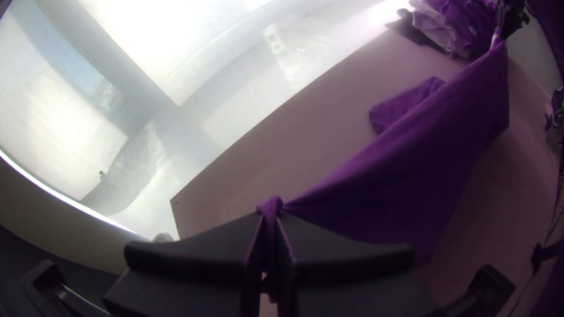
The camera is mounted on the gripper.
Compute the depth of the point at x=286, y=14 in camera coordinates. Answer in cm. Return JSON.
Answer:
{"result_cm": 46.5}
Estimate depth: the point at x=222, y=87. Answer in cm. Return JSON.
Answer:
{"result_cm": 53.5}
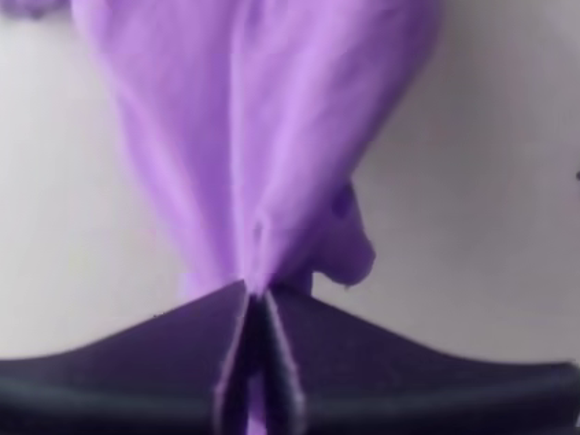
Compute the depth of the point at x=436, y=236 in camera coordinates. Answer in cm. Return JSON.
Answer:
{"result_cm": 30.8}
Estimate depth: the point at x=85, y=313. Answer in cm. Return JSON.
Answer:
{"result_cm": 29.5}
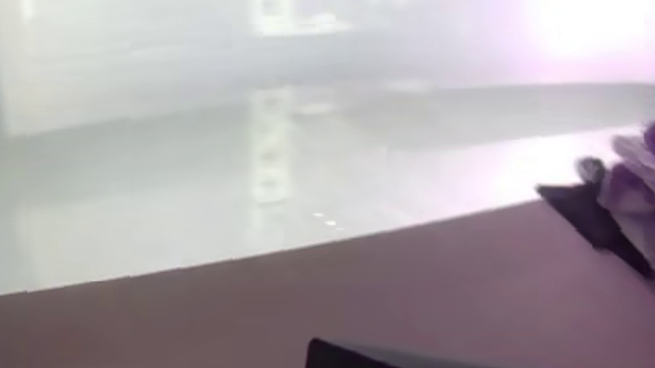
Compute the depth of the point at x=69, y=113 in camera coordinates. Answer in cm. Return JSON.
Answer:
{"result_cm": 56.9}
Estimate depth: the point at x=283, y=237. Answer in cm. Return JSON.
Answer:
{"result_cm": 73.7}
